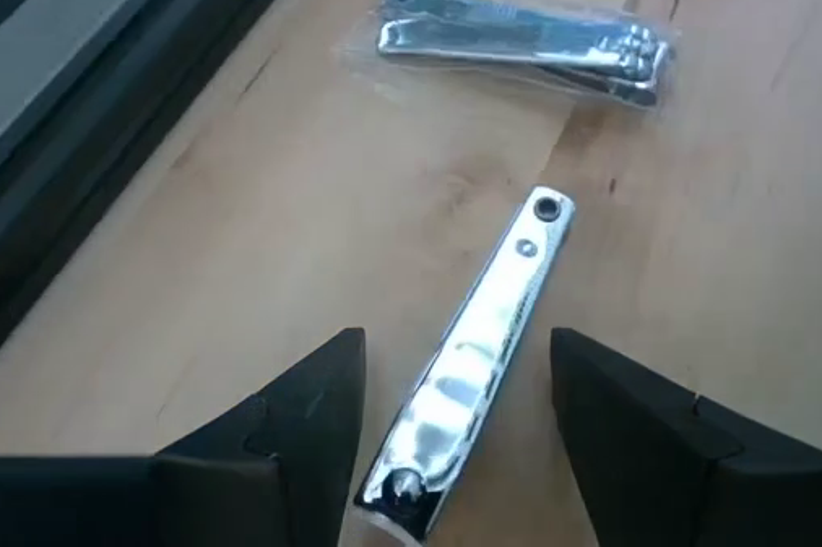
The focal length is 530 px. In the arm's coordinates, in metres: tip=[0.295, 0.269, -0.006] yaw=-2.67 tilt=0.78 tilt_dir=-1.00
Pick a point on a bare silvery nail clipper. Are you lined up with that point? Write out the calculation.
Bare silvery nail clipper: at (483, 340)
Where the gripper would land if lowered vertically: (466, 351)
Offset right in the image ≈ 0.003 m
Offset up in the image ≈ 0.002 m
Image right, in the arm's axes = (cos(yaw), sin(yaw)) = (cos(-2.67), sin(-2.67)) = (-0.891, -0.454)
Image up, in the arm's axes = (-sin(yaw), cos(yaw)) = (0.454, -0.891)
Move = offset right × image right + offset up × image up = 0.003 × (-0.891, -0.454) + 0.002 × (0.454, -0.891) = (-0.002, -0.003) m
Target = tip + move = (0.295, 0.269) + (-0.002, -0.003) = (0.293, 0.266) m
Distance to move = √((-0.002)² + (-0.003)²) = 0.004 m
Lined up (within 0.02 m)? 0.004 < 0.02, so yes
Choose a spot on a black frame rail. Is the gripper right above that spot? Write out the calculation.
Black frame rail: at (75, 111)
Where the gripper would land if lowered vertically: (466, 351)
Offset right in the image ≈ -0.089 m
Offset up in the image ≈ 0.054 m
Image right, in the arm's axes = (cos(yaw), sin(yaw)) = (cos(-2.67), sin(-2.67)) = (-0.891, -0.454)
Image up, in the arm's axes = (-sin(yaw), cos(yaw)) = (0.454, -0.891)
Move = offset right × image right + offset up × image up = -0.089 × (-0.891, -0.454) + 0.054 × (0.454, -0.891) = (0.104, -0.008) m
Target = tip + move = (0.295, 0.269) + (0.104, -0.008) = (0.399, 0.261) m
Distance to move = √(0.104² + (-0.008)²) = 0.104 m
Lined up (within 0.02 m)? 0.104 ≥ 0.02, so no
